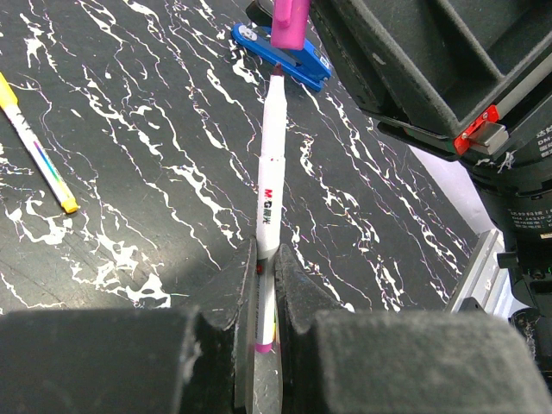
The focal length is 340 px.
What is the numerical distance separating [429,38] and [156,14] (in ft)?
1.297

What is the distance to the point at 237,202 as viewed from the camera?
13.89 inches

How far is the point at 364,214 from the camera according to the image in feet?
1.472

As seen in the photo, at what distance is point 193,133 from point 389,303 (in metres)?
0.299

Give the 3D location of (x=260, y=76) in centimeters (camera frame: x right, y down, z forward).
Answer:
(-1.2, -18.1, 46.0)

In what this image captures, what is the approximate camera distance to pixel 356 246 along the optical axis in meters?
0.416

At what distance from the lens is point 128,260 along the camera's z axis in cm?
27.4

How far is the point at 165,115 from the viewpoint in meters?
0.353

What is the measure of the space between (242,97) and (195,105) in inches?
2.78

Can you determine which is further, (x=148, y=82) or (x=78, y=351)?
(x=148, y=82)

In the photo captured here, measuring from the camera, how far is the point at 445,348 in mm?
32

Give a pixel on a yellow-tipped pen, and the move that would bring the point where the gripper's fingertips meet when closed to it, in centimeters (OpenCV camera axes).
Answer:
[39,155], offset (-17.9, -6.1, 11.3)

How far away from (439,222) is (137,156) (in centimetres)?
45.6

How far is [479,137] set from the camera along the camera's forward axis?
0.391ft

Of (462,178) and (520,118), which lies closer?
(520,118)

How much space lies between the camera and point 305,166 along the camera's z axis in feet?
1.407

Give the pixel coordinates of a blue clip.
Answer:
(285, 59)

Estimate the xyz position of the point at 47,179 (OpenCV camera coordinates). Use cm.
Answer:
(-17.4, -2.3, 26.2)

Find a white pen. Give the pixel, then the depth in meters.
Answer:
[270,190], 0.128 meters

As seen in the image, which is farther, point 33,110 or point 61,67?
point 61,67
